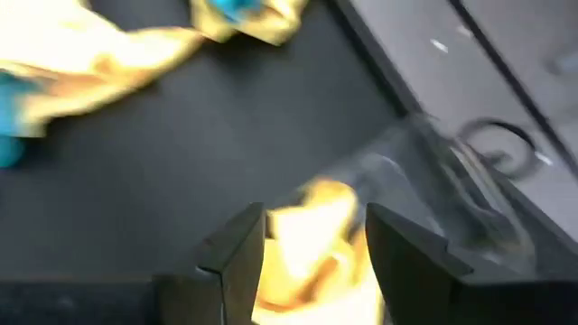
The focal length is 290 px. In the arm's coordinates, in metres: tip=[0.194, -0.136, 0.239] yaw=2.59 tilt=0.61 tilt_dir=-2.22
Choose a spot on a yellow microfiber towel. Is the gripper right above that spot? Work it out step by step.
Yellow microfiber towel: at (88, 62)
Going straight down, the gripper lands at: (285, 229)
Error right in the image ≈ -0.217 m
Error up in the image ≈ 0.172 m
Image right, in the arm's axes = (cos(yaw), sin(yaw)) = (cos(2.59), sin(2.59)) = (-0.852, 0.524)
Image up, in the arm's axes = (-sin(yaw), cos(yaw)) = (-0.524, -0.852)
Move = error right * image right + error up * image up = -0.217 * (-0.852, 0.524) + 0.172 * (-0.524, -0.852) = (0.095, -0.260) m
Target = tip + move = (0.194, -0.136) + (0.095, -0.260) = (0.289, -0.396) m
Length of the move = sqrt(0.095^2 + (-0.260)^2) = 0.277 m
Lined up (within 0.02 m)? 0.277 >= 0.02, so no
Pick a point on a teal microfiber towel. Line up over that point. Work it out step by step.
Teal microfiber towel: at (14, 86)
Going straight down, the gripper lands at: (285, 229)
Error right in the image ≈ -0.296 m
Error up in the image ≈ 0.147 m
Image right, in the arm's axes = (cos(yaw), sin(yaw)) = (cos(2.59), sin(2.59)) = (-0.852, 0.524)
Image up, in the arm's axes = (-sin(yaw), cos(yaw)) = (-0.524, -0.852)
Move = error right * image right + error up * image up = -0.296 * (-0.852, 0.524) + 0.147 * (-0.524, -0.852) = (0.175, -0.280) m
Target = tip + move = (0.194, -0.136) + (0.175, -0.280) = (0.369, -0.416) m
Length of the move = sqrt(0.175^2 + (-0.280)^2) = 0.330 m
Already lined up (within 0.02 m)? 0.330 >= 0.02, so no
